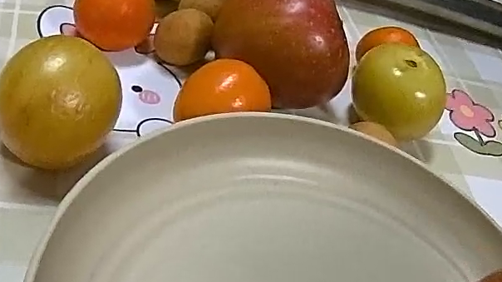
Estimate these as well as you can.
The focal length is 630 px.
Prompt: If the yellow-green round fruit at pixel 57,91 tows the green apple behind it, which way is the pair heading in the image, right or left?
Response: left

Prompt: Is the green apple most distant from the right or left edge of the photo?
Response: left

